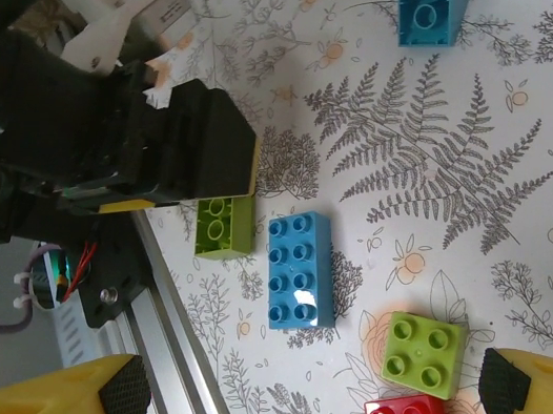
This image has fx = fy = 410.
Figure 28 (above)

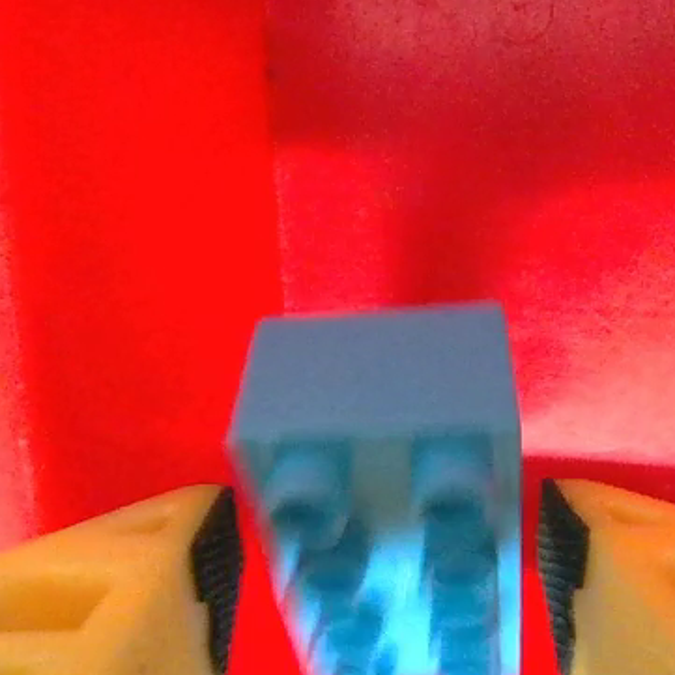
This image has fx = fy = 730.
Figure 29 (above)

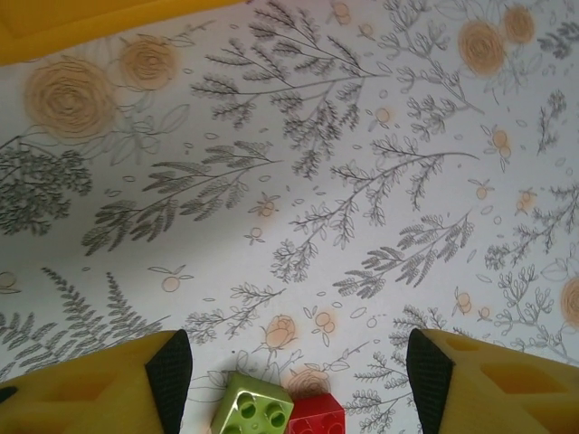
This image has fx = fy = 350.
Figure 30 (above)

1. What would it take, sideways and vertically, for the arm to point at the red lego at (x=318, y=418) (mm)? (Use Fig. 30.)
12 millimeters right, 105 millimeters down
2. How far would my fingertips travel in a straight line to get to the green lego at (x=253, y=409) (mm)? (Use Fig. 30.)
~100 millimeters
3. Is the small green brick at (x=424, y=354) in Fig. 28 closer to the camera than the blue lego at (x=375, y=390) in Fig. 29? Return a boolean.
False
